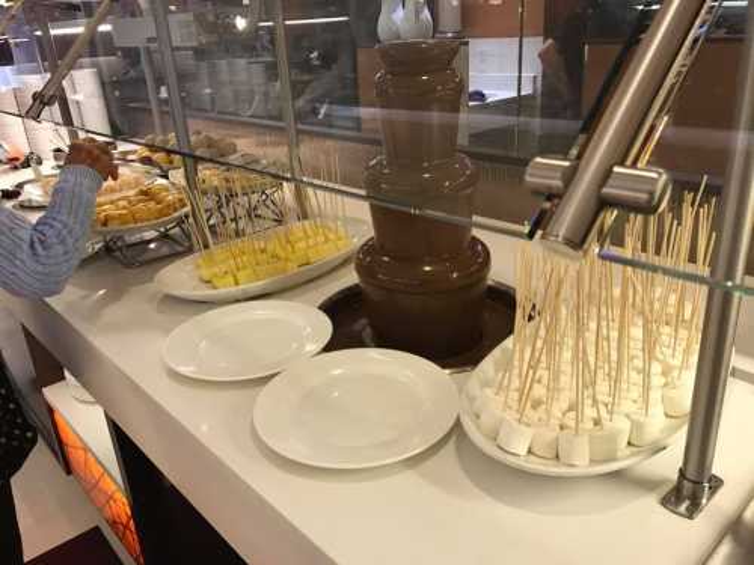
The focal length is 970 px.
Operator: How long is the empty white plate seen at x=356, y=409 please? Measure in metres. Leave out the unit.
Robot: 0.28
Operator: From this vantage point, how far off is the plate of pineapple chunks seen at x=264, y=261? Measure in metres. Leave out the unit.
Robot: 1.75
